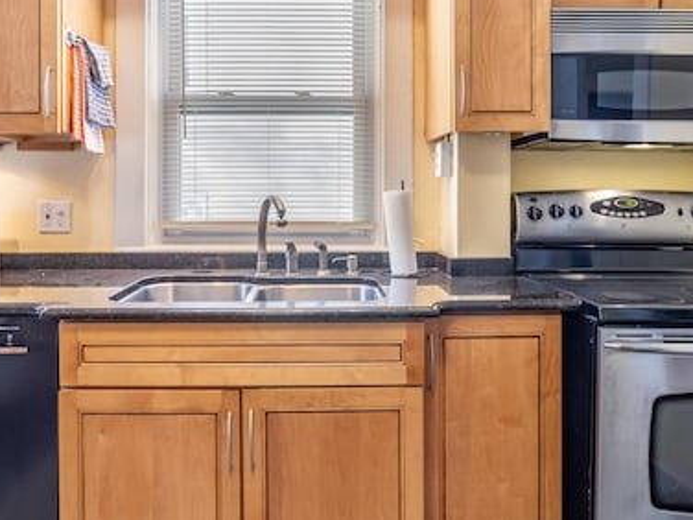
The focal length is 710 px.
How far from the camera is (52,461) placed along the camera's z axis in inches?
68.7

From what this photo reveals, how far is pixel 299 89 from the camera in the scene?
2.51 m

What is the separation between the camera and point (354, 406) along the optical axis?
1.80 metres

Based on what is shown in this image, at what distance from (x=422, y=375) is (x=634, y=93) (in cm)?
106

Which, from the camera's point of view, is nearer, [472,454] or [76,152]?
[472,454]

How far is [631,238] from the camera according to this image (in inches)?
92.9

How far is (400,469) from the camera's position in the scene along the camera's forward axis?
182 centimetres

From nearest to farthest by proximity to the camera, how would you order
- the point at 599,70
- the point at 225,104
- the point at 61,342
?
the point at 61,342 < the point at 599,70 < the point at 225,104

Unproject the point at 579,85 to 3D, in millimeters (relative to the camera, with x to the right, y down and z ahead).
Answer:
(678, -511, 2099)

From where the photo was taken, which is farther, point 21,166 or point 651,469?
point 21,166

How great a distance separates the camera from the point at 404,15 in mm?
2471

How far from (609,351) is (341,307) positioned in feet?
2.10

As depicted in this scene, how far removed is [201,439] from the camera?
1768 millimetres

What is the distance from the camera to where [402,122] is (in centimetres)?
251

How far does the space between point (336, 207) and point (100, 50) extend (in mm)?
963

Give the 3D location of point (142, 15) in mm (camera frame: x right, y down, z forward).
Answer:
(-715, -857, 2396)

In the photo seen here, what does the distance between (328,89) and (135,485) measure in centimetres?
147

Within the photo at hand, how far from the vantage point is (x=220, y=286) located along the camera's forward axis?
7.68ft

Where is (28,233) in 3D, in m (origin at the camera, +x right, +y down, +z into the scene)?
(-1.11, -0.09, 2.40)

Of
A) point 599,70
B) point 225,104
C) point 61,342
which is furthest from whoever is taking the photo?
point 225,104

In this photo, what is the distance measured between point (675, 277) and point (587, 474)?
0.85 m

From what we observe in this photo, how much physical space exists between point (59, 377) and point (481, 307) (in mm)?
1082

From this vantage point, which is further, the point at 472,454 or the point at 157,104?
the point at 157,104
